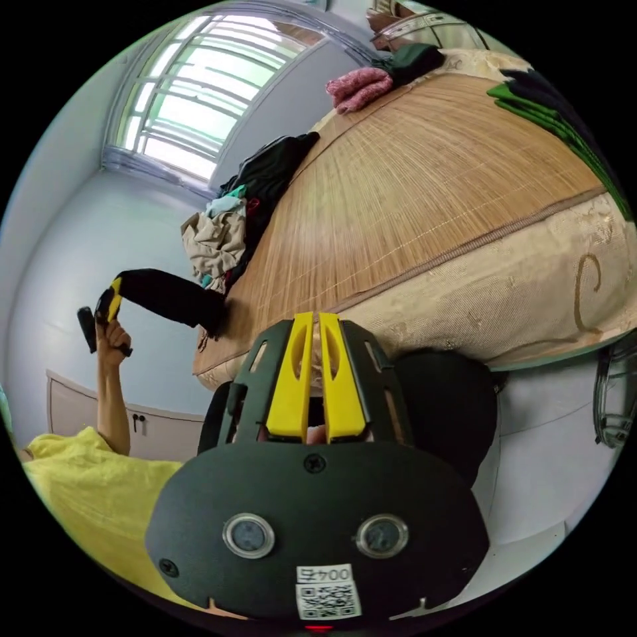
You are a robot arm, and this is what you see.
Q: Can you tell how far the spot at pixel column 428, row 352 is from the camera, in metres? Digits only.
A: 0.217
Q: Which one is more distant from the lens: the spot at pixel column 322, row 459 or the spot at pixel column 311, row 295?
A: spot at pixel column 311, row 295
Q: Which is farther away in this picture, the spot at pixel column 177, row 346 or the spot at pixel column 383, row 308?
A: spot at pixel column 177, row 346
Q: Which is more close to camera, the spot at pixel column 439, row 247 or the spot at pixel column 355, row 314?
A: spot at pixel column 439, row 247
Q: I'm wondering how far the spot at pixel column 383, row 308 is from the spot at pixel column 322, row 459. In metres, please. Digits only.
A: 0.221
